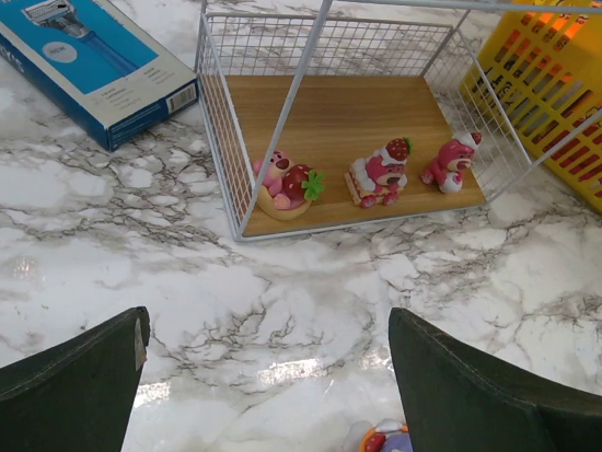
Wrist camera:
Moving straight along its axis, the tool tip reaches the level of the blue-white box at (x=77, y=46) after 0.33 m.
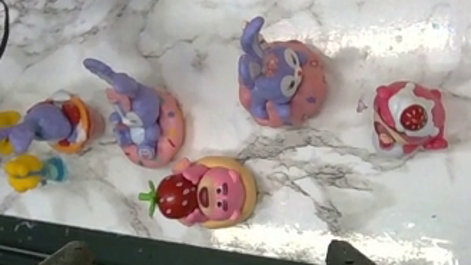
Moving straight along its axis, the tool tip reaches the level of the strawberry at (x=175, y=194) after 0.16 m.
